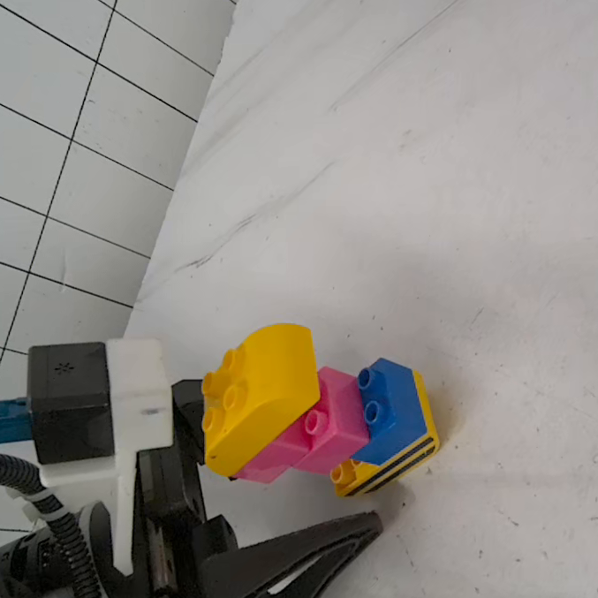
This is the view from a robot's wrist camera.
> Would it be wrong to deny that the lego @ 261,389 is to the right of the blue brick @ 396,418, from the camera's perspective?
no
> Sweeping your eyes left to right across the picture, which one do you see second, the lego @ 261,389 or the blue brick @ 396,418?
the blue brick
